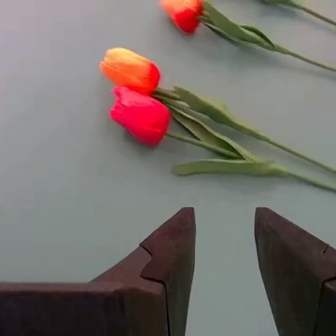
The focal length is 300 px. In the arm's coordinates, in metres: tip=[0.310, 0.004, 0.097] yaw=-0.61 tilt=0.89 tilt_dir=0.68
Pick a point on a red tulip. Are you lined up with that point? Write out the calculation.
Red tulip: pixel (141, 114)
Going straight down, the gripper lands at: (162, 273)
Gap right in the image ≈ -0.029 m
Gap up in the image ≈ 0.101 m
Image right, in the arm's axes = (cos(yaw), sin(yaw)) = (cos(-0.61), sin(-0.61)) = (0.820, -0.573)
Image up, in the arm's axes = (-sin(yaw), cos(yaw)) = (0.573, 0.820)
Move = gap right · image right + gap up · image up = -0.029 · (0.820, -0.573) + 0.101 · (0.573, 0.820) = (0.034, 0.099) m
New position = tip + move = (0.310, 0.004) + (0.034, 0.099) = (0.344, 0.103) m
Length of the move = √(0.034² + 0.099²) = 0.105 m
Lined up (within 0.02 m)? 0.105 ≥ 0.02, so no
